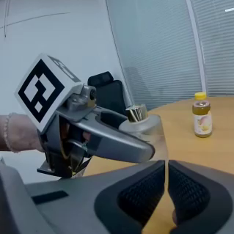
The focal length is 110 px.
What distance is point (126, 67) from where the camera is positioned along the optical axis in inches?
54.59

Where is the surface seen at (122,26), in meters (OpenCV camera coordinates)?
(-0.020, -1.053, 1.121)

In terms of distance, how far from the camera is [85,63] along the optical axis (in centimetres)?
152.3

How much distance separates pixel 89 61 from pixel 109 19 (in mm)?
633

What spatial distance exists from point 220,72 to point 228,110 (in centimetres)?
32.5

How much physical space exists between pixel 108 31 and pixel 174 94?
4.149ft

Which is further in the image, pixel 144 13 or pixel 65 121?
pixel 144 13

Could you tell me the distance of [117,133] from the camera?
13.8 cm

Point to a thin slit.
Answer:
[166, 187]

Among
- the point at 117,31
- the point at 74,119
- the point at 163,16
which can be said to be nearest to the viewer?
the point at 74,119

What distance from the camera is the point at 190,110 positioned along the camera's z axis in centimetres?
54.5

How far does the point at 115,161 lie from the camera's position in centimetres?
43.8

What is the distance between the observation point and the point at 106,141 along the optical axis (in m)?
0.134

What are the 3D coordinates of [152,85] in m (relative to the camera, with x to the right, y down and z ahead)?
(0.368, -0.340, 1.119)

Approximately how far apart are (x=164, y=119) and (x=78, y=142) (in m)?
0.525

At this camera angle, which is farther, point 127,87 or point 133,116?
point 127,87

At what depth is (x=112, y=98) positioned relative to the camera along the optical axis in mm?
1564

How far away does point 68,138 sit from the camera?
6.40 inches
